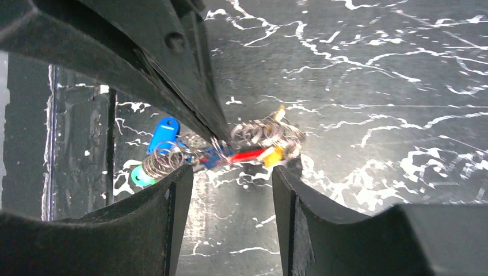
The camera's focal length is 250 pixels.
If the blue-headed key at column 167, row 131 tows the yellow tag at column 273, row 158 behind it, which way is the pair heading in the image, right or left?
left
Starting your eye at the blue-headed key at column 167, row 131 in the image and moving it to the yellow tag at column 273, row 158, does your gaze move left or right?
right
